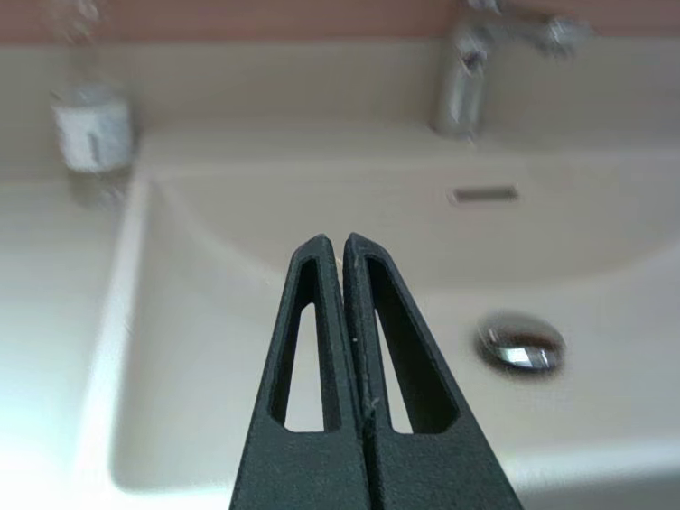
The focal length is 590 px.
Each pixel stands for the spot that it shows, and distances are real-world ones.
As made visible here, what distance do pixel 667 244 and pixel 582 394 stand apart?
8.65 inches

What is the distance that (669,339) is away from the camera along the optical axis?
1.624ft

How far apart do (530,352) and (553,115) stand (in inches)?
11.55

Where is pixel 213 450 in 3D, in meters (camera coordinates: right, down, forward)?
(-0.065, 0.100, 0.292)

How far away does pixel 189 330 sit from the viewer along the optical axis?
0.383 m

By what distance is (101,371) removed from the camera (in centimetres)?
26.7

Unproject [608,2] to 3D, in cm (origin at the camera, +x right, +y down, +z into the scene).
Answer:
(26.2, -24.9, 61.6)

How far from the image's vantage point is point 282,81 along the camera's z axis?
0.583 metres

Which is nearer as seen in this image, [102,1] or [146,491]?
[146,491]

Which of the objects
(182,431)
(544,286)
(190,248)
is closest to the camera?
(182,431)

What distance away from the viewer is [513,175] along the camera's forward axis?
21.81 inches

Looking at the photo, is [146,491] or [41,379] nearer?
[146,491]

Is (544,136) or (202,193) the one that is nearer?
(202,193)

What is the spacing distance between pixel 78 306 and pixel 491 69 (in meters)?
0.457

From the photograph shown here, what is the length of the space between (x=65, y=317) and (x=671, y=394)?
434 mm

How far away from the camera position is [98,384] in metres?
0.258

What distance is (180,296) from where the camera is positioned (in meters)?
0.408

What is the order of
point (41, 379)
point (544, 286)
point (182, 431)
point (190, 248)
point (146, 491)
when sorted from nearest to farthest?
point (146, 491) → point (182, 431) → point (41, 379) → point (190, 248) → point (544, 286)

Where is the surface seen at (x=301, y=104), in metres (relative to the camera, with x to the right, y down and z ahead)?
(-0.041, -0.151, 0.597)

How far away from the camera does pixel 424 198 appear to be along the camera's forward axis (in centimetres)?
54.1

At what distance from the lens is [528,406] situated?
43.3 cm

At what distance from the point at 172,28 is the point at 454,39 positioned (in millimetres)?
262

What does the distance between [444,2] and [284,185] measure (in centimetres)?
25.0
